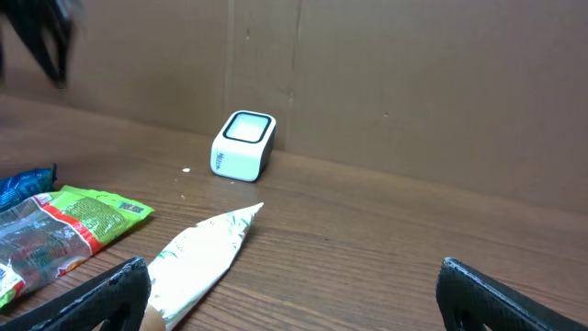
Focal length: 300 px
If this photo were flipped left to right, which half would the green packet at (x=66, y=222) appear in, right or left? Right
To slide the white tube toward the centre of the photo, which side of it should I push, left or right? Left
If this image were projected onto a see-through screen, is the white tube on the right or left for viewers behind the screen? Right
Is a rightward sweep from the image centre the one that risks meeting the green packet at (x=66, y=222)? No
